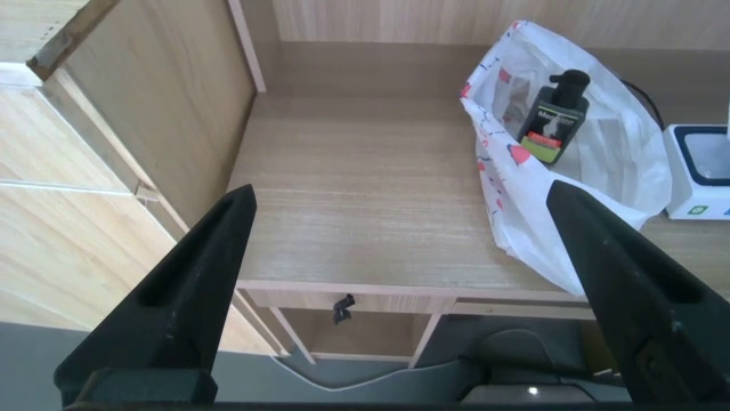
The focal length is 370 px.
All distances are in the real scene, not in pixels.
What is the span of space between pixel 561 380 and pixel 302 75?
3.280ft

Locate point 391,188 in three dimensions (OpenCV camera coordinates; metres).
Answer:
(0.039, -0.033, 0.499)

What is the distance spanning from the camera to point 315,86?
24.09 inches

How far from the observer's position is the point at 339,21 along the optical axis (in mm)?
640

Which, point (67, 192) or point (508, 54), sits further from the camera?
point (508, 54)

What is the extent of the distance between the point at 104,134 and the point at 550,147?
498 mm

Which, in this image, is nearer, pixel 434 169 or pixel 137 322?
pixel 137 322

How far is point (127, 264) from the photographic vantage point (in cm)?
52.6

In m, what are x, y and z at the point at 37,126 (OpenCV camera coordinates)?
(-0.255, -0.070, 0.298)

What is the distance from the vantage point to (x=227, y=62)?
512 millimetres

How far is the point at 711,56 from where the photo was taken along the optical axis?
0.65 m

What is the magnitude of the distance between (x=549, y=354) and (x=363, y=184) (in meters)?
0.85

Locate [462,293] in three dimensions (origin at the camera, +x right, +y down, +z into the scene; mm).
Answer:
(114, 90, 434)

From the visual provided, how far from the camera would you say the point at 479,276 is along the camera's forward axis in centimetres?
43.1

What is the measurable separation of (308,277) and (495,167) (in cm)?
25.4

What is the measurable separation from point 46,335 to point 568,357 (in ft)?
5.03

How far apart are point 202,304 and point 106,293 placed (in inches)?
27.68

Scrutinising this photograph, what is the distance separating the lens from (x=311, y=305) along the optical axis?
20.49 inches

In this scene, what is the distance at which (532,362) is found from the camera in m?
1.03

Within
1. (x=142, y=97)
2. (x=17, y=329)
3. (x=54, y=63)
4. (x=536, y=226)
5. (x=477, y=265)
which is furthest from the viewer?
(x=17, y=329)

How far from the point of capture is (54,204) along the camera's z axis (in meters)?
0.41

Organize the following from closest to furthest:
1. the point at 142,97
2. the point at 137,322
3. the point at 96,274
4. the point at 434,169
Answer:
the point at 137,322
the point at 142,97
the point at 434,169
the point at 96,274
